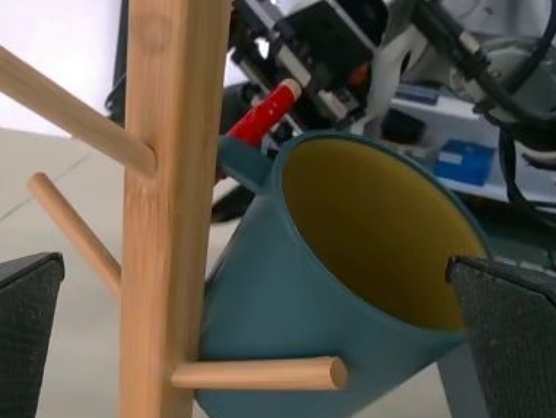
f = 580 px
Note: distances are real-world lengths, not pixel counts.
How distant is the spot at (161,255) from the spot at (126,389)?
About 55 millimeters.
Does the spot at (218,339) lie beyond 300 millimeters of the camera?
No.
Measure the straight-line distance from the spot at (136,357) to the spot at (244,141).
About 84 millimeters.
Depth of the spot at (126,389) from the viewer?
About 192 millimeters.
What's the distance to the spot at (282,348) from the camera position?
About 174 millimeters.
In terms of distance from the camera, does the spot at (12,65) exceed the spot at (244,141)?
No.
